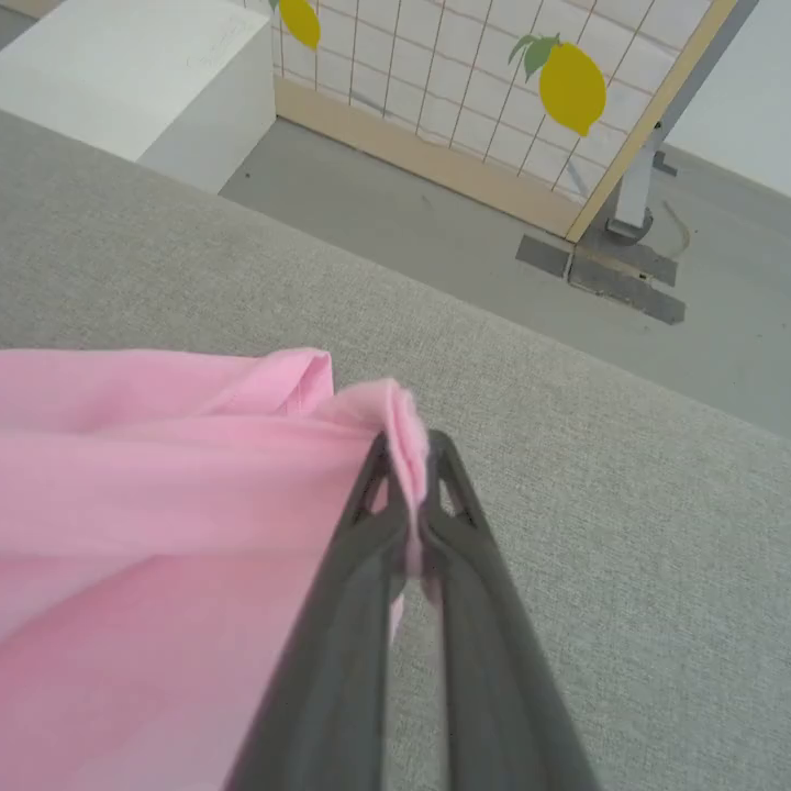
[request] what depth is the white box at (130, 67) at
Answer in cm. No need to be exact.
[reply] 60 cm from the camera.
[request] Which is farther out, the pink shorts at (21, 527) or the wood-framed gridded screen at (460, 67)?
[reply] The wood-framed gridded screen is deeper.
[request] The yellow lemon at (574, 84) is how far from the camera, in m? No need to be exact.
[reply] Estimated at 0.60 m.
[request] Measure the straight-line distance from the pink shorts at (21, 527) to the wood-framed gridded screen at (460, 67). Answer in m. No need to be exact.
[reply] Somewhere around 0.66 m.
